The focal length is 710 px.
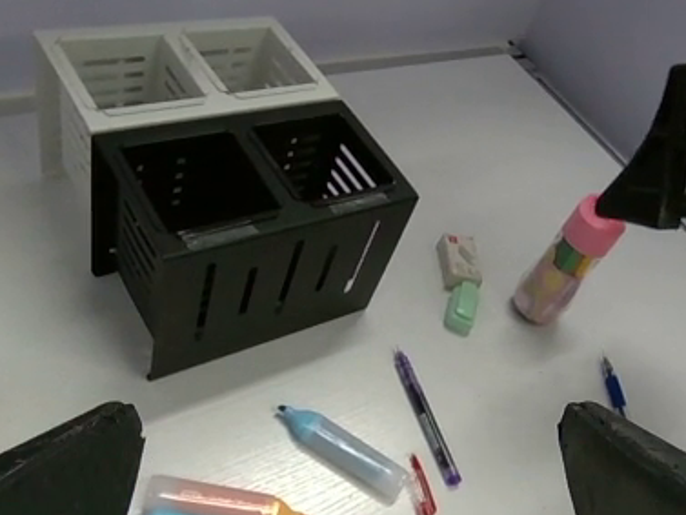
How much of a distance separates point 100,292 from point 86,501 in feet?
1.412

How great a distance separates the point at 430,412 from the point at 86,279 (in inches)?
10.81

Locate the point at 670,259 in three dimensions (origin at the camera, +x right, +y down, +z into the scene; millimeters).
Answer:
(353, 2, 755)

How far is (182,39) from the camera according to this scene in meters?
0.545

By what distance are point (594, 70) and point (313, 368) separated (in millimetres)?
620

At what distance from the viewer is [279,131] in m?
0.517

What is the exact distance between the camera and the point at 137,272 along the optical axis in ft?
1.597

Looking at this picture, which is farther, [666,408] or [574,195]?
[574,195]

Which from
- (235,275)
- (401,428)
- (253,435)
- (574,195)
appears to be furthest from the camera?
(574,195)

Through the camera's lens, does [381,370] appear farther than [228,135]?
Yes

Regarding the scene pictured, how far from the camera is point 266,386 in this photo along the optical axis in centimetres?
51.3

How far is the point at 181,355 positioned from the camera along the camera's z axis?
0.484m

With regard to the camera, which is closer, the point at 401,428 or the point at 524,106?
the point at 401,428

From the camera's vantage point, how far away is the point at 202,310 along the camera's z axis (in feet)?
1.521

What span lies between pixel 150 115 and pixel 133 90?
0.311ft

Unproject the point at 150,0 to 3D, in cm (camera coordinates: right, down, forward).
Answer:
(-17.4, -23.0, 68.1)

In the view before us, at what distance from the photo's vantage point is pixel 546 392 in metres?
0.581

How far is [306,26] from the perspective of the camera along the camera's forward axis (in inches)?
31.41

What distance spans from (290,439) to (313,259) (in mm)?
126

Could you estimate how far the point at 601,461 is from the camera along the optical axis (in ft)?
0.396

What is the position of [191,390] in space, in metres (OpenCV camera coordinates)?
(-0.105, 0.093, 0.496)

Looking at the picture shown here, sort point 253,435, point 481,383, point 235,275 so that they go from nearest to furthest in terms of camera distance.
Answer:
point 235,275 → point 253,435 → point 481,383

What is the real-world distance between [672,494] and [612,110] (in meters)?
0.913
